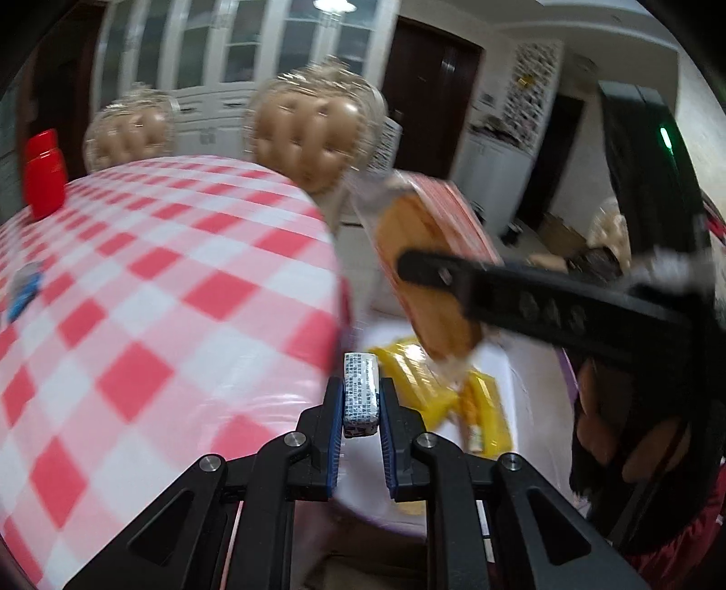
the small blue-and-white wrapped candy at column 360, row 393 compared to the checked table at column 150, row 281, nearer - The small blue-and-white wrapped candy
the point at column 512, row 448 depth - 261 millimetres
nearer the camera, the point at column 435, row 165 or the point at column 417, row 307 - The point at column 417, row 307
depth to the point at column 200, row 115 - 1352 millimetres
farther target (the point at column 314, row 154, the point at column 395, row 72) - The point at column 395, row 72
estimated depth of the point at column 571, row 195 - 2417 millimetres
